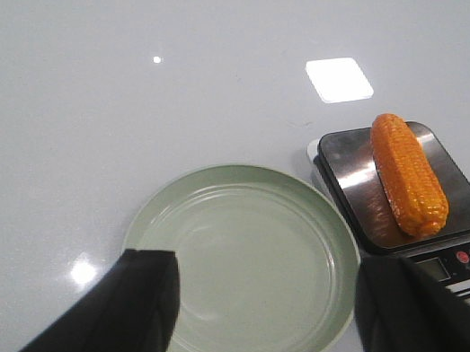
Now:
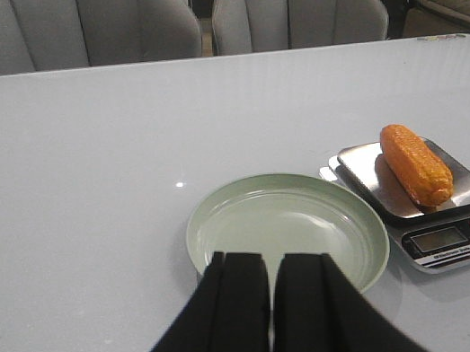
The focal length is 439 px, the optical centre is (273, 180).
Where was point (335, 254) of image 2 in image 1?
[301, 282]
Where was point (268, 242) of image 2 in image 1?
[225, 260]
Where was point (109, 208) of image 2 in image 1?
[40, 192]
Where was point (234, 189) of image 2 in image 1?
[192, 185]
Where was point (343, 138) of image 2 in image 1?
[331, 106]
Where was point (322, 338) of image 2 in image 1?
on the gripper
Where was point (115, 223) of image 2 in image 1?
[46, 214]
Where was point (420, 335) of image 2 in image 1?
out of view
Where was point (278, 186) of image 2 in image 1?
[245, 180]
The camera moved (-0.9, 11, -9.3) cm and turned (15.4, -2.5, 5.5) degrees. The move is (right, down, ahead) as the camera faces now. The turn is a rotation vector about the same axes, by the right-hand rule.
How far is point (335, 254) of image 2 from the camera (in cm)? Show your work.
Same point in image 1: (301, 282)
Lens distortion: small
Without the rotation = (301, 282) rotated by (-15.4, 2.5, -5.5) degrees = (341, 414)
Disparity in y = 414 − 254 = 160 px
Pixels from centre = 414 − 180 = 234 px
Depth = (focal length × move down − pixels from centre × move ahead) / disparity = (439 × 11 − 234 × (-9.3)) / 160 = (4829 − (-2176.2)) / 160 = 7005.2 / 160 = 43.8 cm
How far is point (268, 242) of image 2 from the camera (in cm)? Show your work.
Same point in image 1: (225, 260)
Lens distortion: small
Without the rotation = (225, 260) rotated by (-15.4, 2.5, -5.5) degrees = (255, 395)
Disparity in y = 395 − 242 = 153 px
Pixels from centre = 395 − 180 = 215 px
Depth = (focal length × move down − pixels from centre × move ahead) / disparity = (439 × 11 − 215 × (-9.3)) / 153 = (4829 − (-1999.5)) / 153 = 6828.5 / 153 = 44.6 cm
